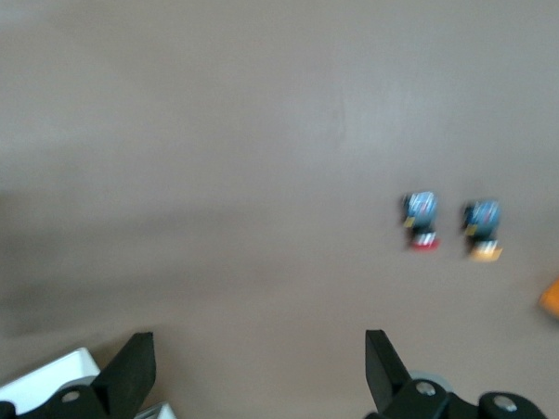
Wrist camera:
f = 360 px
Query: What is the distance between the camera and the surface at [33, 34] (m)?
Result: 0.47 m.
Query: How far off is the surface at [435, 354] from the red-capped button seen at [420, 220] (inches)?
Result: 9 in.
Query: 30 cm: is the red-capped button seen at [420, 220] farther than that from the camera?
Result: Yes.
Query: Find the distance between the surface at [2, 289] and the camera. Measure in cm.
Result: 51 cm.
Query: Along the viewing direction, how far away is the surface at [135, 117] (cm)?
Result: 49 cm.
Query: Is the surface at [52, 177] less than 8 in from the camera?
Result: No.
